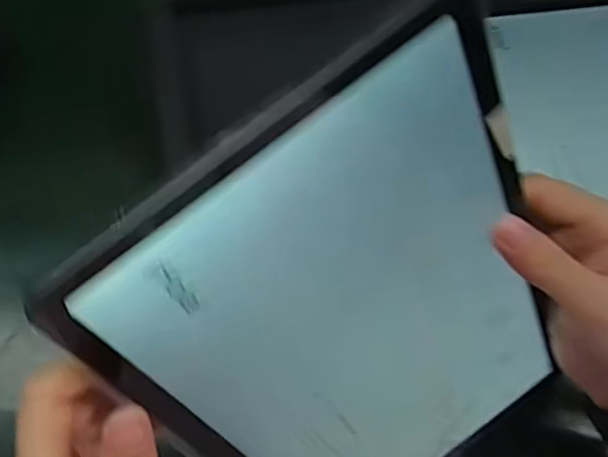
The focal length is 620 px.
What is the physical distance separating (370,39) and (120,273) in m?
0.102

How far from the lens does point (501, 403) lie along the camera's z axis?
0.342 meters

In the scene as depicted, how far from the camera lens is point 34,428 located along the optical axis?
195mm

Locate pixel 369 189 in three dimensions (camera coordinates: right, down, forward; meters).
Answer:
(0.024, -0.014, 0.234)

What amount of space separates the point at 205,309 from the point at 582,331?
0.539 feet

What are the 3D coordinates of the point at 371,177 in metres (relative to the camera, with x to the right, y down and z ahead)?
(0.025, -0.019, 0.230)

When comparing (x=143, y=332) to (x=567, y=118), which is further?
(x=567, y=118)

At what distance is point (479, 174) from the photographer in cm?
24.0

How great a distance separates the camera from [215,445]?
24.9 centimetres

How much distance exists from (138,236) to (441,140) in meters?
0.115

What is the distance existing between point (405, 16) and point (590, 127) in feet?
1.507

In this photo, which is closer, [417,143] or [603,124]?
[417,143]

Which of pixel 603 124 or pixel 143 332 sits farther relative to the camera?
pixel 603 124

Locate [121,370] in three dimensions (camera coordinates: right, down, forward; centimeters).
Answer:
(-6.2, 4.8, 20.3)

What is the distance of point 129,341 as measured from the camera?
19.9 cm

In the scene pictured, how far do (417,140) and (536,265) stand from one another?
80 mm

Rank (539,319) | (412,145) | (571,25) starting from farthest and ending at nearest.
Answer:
(571,25) → (539,319) → (412,145)

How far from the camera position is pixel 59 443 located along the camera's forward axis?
0.197 m

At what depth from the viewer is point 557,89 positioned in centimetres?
60.1

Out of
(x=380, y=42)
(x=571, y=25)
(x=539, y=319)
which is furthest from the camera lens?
(x=571, y=25)

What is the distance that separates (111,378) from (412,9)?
0.150 m

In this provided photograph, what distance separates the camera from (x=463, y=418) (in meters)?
0.335

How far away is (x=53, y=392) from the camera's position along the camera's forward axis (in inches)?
7.83
